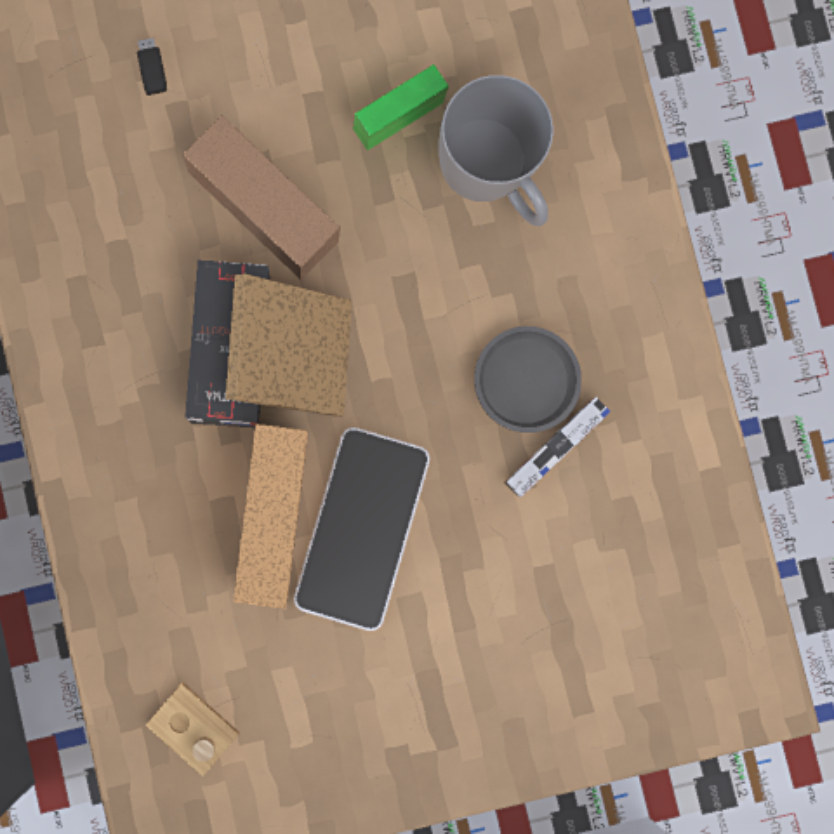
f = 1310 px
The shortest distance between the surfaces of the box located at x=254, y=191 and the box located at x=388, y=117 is 7.4 cm.
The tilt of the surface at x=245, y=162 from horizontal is 0°.
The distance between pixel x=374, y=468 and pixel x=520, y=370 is 14.9 cm.
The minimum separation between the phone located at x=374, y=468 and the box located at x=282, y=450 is 0.5 cm.
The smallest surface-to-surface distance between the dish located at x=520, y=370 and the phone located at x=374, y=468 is 5.9 cm.
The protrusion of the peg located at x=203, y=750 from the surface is 1.6 cm.
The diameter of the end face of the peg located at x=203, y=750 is 1.7 cm.
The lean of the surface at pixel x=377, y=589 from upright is 90°.
